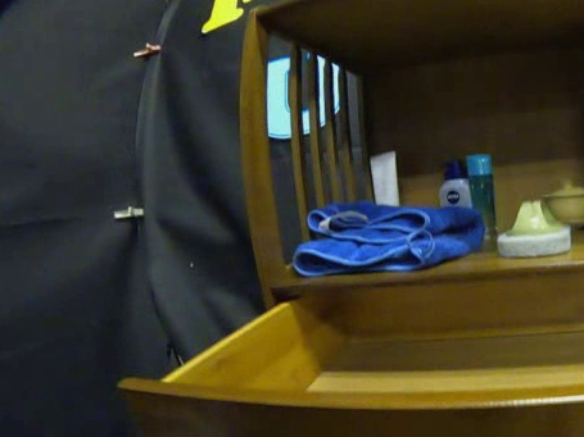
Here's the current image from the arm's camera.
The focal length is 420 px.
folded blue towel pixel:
(386, 236)
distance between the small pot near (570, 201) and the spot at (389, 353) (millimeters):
344
